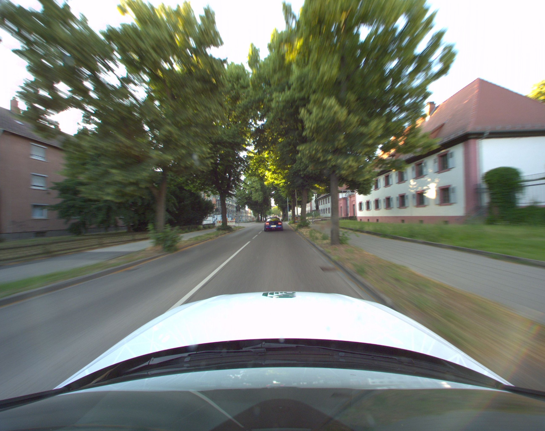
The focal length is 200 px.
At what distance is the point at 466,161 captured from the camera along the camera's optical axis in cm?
1605

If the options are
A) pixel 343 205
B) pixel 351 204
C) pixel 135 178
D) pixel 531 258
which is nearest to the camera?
pixel 531 258

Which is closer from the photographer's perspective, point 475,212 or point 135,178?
point 135,178

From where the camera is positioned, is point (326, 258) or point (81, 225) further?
point (81, 225)

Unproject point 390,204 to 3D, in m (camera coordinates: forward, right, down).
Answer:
(27.63, 15.41, -1.30)

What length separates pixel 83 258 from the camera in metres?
8.51

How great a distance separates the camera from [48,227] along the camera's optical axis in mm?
19893

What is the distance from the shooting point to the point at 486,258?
225 inches

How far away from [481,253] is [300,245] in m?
6.72

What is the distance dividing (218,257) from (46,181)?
937 inches

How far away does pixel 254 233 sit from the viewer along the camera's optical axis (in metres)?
20.1

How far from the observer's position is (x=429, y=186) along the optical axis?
65.8 feet

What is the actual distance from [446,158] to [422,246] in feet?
49.5

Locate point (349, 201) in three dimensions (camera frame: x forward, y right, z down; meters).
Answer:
(42.55, 15.24, -2.58)

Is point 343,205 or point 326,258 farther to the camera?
point 343,205

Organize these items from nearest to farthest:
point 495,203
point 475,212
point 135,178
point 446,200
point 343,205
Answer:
point 135,178, point 495,203, point 475,212, point 446,200, point 343,205

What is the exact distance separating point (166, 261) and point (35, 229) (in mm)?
20984

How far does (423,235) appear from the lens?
9519 millimetres

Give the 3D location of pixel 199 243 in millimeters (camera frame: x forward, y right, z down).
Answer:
(13443, -5045, 1918)

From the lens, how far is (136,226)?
63.4 feet

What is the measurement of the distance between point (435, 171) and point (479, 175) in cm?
375

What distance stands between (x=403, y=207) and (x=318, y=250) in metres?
20.6

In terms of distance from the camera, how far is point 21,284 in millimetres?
5123
